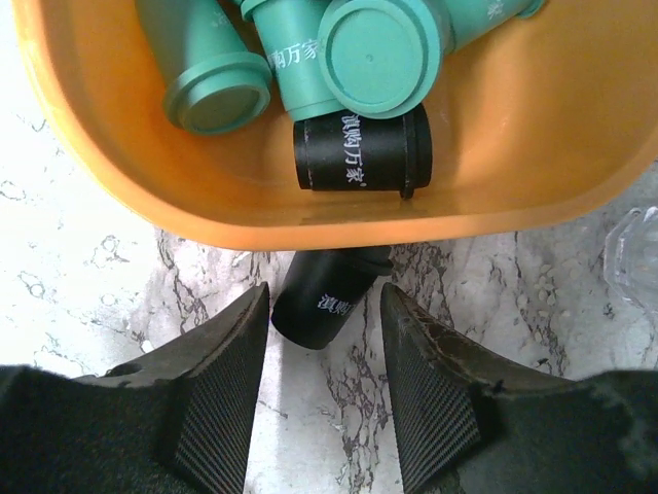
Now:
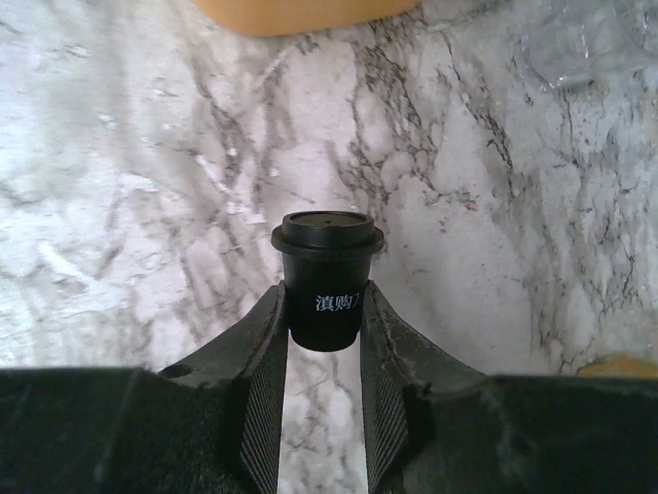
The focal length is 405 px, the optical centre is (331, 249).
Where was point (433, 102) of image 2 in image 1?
[476, 303]
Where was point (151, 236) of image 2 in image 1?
hidden
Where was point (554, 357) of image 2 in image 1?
out of view
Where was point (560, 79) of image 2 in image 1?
out of view
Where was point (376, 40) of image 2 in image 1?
hidden
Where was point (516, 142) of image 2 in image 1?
[577, 365]
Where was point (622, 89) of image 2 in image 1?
out of view
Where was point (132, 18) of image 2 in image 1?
hidden
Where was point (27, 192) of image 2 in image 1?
out of view
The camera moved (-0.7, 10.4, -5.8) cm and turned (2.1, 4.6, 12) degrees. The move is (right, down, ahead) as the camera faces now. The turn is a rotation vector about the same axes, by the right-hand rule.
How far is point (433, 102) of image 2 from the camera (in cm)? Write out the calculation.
Same point in image 1: (476, 303)
Lens distortion: small
Corrected for the turn = (476, 303) rotated by (-2.1, -4.6, -12) degrees = (450, 289)
Parallax in y = 289 − 102 = 187 px
Pixels from centre = 289 − 249 = 40 px
Depth = (focal length × move down − pixels from centre × move ahead) ÷ parallax = (405 × 10.4 − 40 × (-5.8)) ÷ 187 = (4212 − (-232)) ÷ 187 = 4444 ÷ 187 = 23.8 cm
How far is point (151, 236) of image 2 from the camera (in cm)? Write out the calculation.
Same point in image 1: hidden, so can't triangulate
Depth by eye ≈ 20.1 cm
